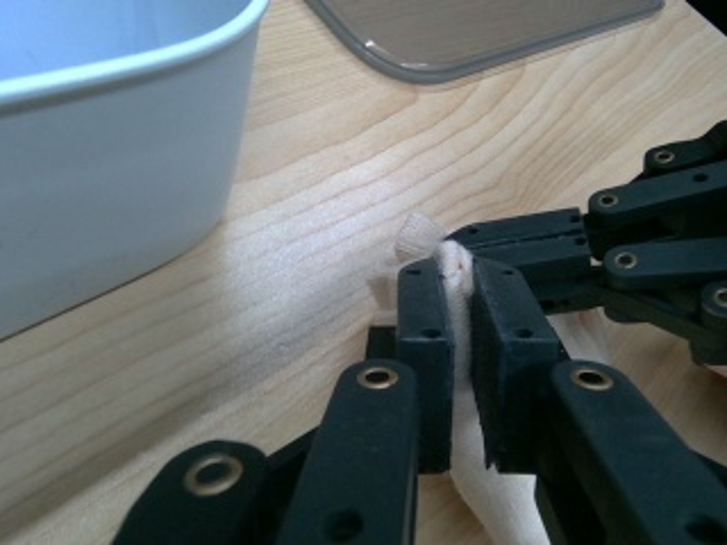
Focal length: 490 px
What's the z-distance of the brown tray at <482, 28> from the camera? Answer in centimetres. 26.6
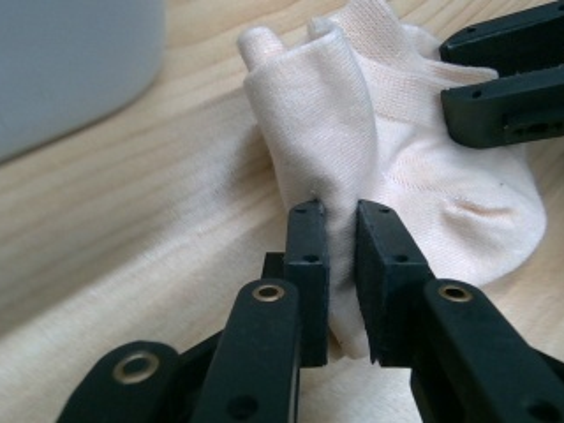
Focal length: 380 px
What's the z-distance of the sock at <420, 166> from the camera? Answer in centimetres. 11.0
